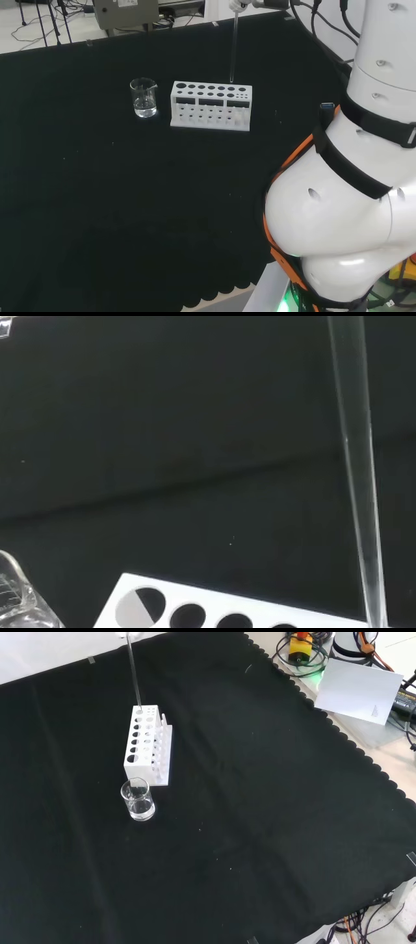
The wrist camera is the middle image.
[request] What's the distance from my viewpoint to point (189, 546) in inches?
[reply] That's 21.0in.
[request] between point (245, 369) and point (59, 330) which is further from camera
[reply] Looks like point (59, 330).
[request] Say the depth of point (45, 591). Report lengths in inches.
[reply] It's about 21.0in away.
